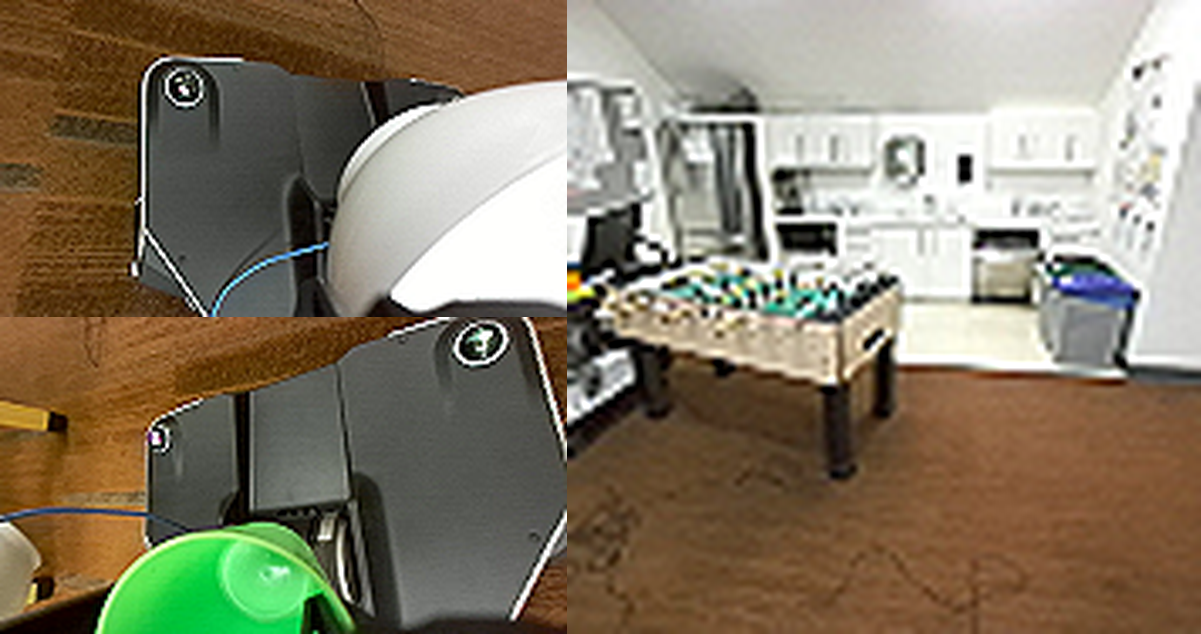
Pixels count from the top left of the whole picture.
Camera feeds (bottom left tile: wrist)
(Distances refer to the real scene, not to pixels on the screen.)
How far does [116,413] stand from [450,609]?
112.4 centimetres

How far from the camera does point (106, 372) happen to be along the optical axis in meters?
1.090

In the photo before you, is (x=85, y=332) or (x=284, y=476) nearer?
(x=284, y=476)

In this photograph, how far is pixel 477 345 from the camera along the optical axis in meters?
0.354

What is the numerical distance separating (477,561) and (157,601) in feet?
1.151

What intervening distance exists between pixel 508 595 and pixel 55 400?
1.559 metres

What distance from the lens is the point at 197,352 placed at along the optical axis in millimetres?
898

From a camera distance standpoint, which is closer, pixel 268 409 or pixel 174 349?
pixel 268 409

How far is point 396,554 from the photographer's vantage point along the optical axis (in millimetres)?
377

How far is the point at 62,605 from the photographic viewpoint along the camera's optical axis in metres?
0.140

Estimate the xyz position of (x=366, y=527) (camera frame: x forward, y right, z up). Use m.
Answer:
(0.393, 0.107, -0.068)

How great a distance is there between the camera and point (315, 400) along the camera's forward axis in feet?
1.491

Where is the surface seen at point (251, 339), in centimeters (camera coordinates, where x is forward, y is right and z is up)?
(82.3, -8.5, 37.0)

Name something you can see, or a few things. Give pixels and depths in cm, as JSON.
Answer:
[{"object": "bright green cup-like bowl", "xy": [227, 581], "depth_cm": 17.0}]

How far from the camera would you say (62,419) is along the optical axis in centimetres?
122.3

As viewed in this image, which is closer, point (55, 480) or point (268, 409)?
point (268, 409)

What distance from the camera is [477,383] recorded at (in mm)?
353

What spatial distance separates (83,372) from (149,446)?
806 mm
